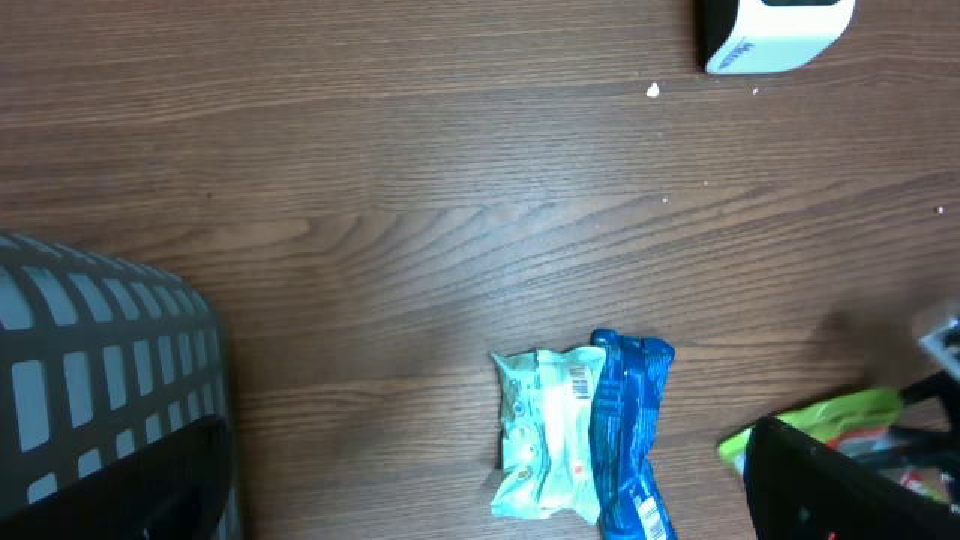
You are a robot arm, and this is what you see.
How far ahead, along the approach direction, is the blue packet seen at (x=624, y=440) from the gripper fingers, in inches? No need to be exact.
Roughly 8 inches ahead of the tips.
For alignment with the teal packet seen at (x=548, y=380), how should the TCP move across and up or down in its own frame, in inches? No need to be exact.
Move 2 inches to the right and 6 inches down.
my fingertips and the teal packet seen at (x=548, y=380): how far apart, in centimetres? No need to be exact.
Close to 27 centimetres.
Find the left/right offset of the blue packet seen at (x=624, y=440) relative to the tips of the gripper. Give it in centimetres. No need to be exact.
Looks like 10 centimetres to the right.
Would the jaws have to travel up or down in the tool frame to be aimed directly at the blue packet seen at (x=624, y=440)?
Shift down.
